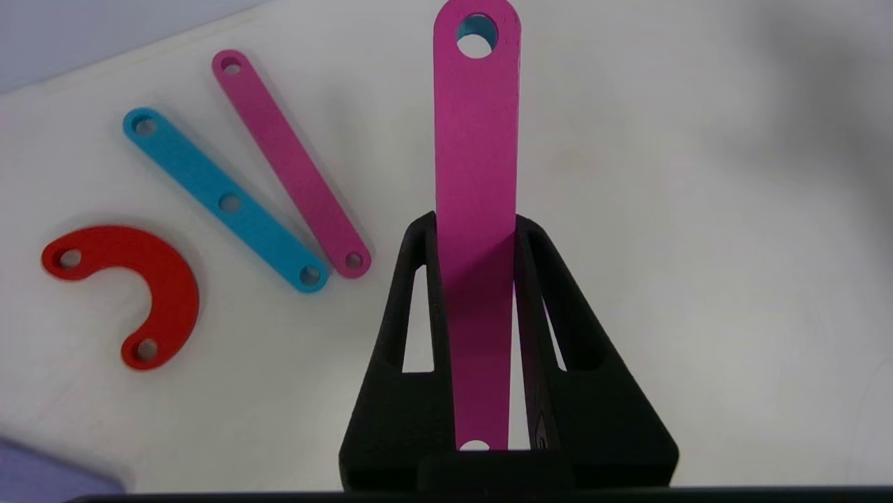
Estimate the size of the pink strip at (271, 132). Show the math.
Real span ≈ 13.2 cm
Endpoints: (221, 51), (361, 275)
Apparent span = sqrt((361 - 221)^2 + (275 - 51)^2) = 264 px
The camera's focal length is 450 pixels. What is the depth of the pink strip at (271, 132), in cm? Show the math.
Depth = focal length * real span / apparent span = 450 * 13.2 / 264 = 22.5 cm
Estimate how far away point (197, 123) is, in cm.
22.4
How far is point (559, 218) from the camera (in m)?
0.272
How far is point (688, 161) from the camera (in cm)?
30.6
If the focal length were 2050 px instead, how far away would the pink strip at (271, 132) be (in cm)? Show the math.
Depth = focal length * real span / apparent span = 2050 * 13.2 / 264 = 102.5 cm
